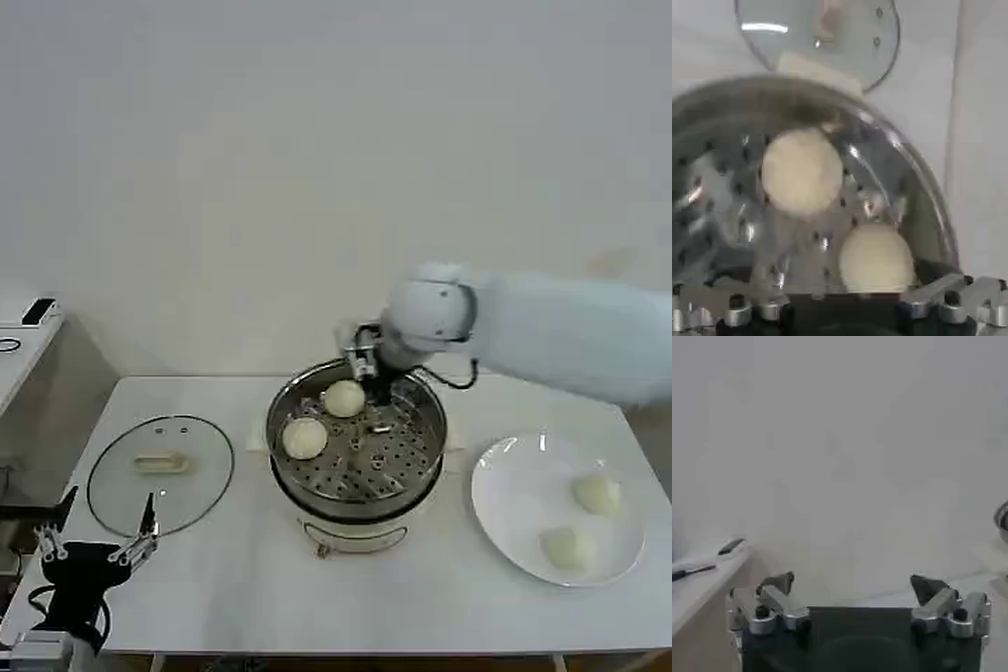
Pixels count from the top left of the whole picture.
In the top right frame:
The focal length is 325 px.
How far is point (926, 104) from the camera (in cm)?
57.9
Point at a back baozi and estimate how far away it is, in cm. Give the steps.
Pixel: (802, 172)
Endpoints: (801, 130), (801, 216)
Span in pixels = 216 - 130 = 86 px
Physical span ~ 7.7 cm
Distance = focal length * physical span / span in pixels = 325 * 7.7 / 86 = 29.1 cm
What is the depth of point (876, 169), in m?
0.31
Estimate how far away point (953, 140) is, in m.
0.58
